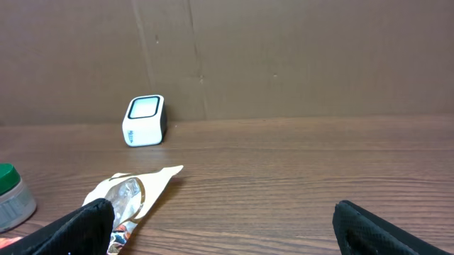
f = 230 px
If a tool sweeps the jar leftward in the camera image, does the jar get closer to the packet located at (131, 190)?
no
An arrow drawn on the photo from the packet located at (131, 190) to the jar points which way horizontally, left or right?
left
